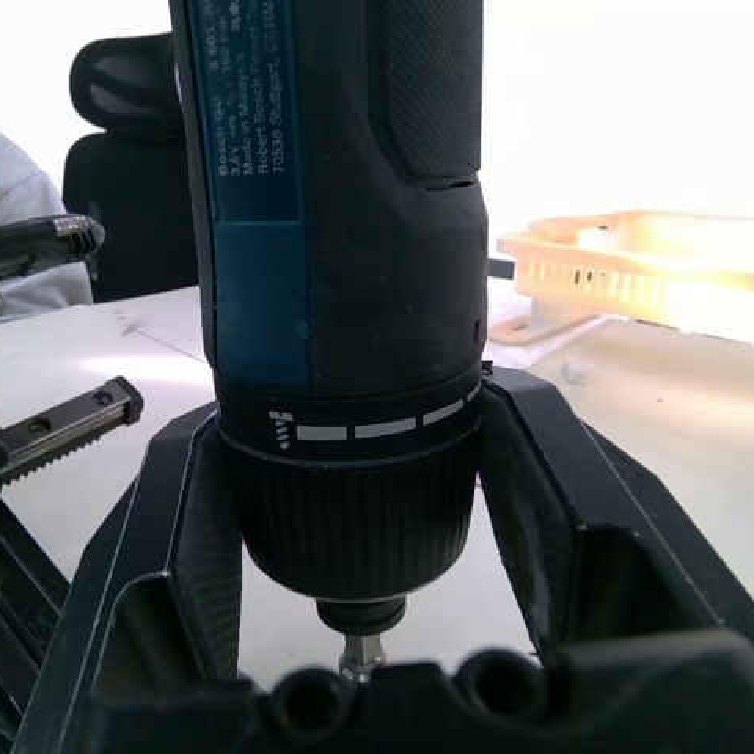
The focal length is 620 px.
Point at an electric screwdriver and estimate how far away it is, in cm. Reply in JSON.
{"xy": [332, 113], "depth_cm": 6.3}
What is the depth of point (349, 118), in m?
0.064
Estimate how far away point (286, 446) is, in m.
0.076
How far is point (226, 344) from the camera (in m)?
0.077
